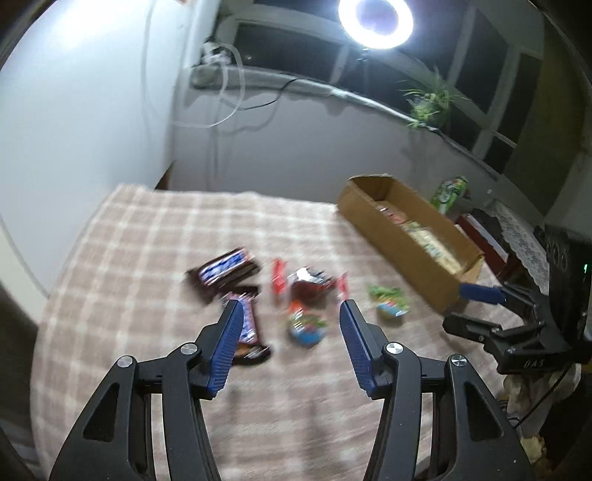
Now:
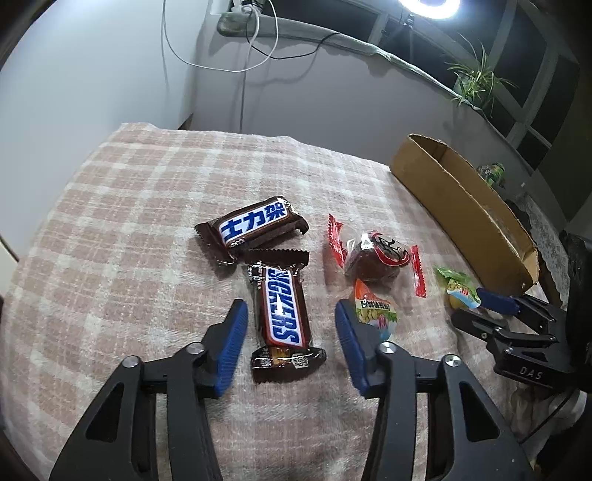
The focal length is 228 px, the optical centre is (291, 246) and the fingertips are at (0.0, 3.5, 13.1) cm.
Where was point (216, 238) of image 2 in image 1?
[200, 279]
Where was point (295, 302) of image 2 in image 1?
[251, 318]
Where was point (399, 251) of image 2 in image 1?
[325, 279]
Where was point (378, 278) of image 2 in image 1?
[311, 298]
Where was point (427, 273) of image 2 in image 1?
[360, 292]
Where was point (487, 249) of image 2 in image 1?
[419, 267]
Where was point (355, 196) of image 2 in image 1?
[300, 239]
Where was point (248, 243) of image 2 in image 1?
[220, 281]
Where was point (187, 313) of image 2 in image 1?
[185, 327]
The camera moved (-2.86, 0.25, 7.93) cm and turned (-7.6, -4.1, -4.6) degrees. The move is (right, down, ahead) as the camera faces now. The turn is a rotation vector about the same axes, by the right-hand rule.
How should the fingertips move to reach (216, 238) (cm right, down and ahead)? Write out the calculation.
In image 1: (200, 279)
Lens distortion: small
With the camera's turn undone = (200, 279) rotated by (7.6, 4.1, 4.6) degrees = (218, 242)
Disparity in y = 242 − 238 = 4 px, too small to triangulate
Depth ≈ 14.1 cm
Right of the camera ≈ -4.8 cm
Down from the camera ≈ -0.5 cm
From the fingertips = (right, down, depth) − fingertips = (-4.8, -0.5, 14.1) − (0.0, 3.5, 13.1) = (-4.8, -4.0, 1.0) cm
Between the fingers? no
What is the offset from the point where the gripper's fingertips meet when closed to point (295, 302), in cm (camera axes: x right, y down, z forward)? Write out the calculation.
In image 1: (251, 318)
Lens distortion: too large to triangulate
Depth ≈ 12.3 cm
Right of the camera = (x − centre x) × depth ÷ focal length = (295 − 291) × 12.3 ÷ 228 = 0.2 cm
Down from the camera = (y − centre y) × depth ÷ focal length = (302 − 246) × 12.3 ÷ 228 = 3.0 cm
From the fingertips = (right, down, depth) − fingertips = (0.2, 3.0, 12.3) − (0.0, 3.5, 13.1) = (0.2, -0.5, -0.8) cm
Between the fingers? yes
